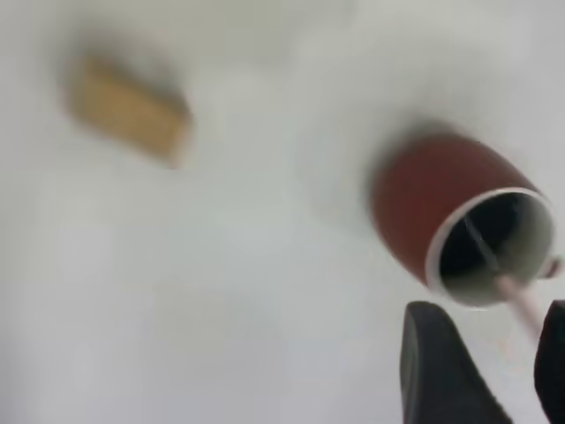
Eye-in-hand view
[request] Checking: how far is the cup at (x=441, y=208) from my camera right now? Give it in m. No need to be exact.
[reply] 0.31 metres.
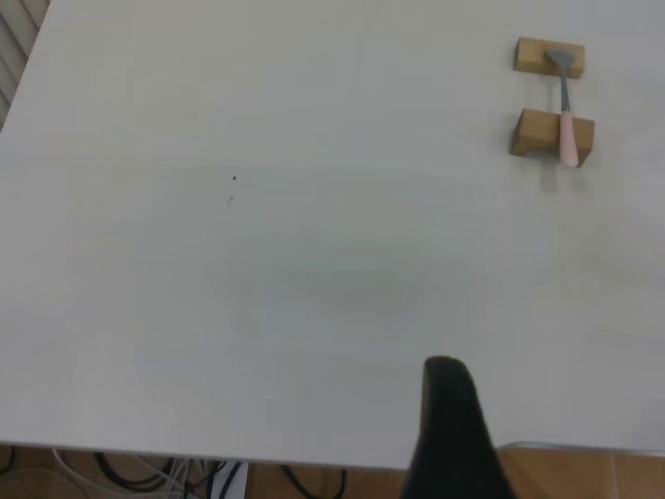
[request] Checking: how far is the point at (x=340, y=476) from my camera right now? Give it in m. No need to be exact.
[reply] 1.40 metres.
